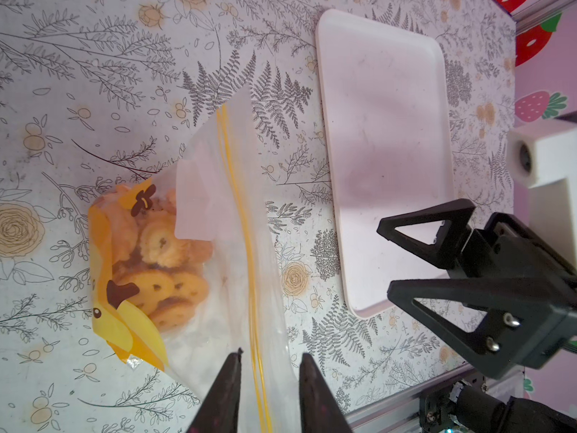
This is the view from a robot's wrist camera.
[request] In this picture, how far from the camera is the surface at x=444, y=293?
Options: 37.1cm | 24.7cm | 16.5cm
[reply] 16.5cm
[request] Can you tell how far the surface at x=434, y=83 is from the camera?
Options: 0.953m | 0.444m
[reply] 0.444m
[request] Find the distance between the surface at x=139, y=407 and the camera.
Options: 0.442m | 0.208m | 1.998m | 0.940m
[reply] 0.208m
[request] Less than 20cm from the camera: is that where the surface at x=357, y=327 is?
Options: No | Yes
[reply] No
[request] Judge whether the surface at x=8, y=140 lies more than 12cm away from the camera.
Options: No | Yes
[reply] Yes
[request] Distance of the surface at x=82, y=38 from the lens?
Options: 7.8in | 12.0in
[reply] 7.8in
